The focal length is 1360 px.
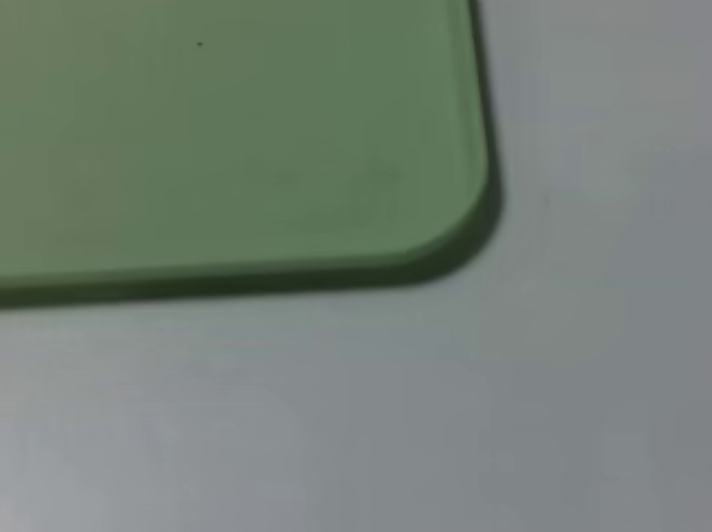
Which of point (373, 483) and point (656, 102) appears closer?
point (373, 483)

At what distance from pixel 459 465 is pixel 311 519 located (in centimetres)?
4.2

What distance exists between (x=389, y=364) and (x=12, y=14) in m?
0.171

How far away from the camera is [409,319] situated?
1.274ft

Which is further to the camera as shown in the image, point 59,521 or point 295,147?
point 295,147

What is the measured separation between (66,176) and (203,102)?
4.7 cm

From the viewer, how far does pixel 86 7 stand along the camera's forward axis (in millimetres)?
442

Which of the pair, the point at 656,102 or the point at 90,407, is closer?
the point at 90,407

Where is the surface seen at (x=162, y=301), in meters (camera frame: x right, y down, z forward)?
(-0.055, 0.010, 0.393)

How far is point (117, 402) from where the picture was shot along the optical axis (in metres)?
0.378

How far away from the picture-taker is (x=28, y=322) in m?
0.391

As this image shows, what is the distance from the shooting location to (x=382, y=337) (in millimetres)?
386

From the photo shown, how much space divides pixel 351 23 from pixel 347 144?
0.047 metres

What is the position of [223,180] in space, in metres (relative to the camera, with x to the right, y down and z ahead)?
(-0.040, -0.026, 0.409)

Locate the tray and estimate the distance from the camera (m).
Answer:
[95,10], 0.442 m

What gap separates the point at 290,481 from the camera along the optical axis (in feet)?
1.198

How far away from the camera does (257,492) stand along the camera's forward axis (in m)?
0.364

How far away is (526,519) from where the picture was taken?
35.8 cm
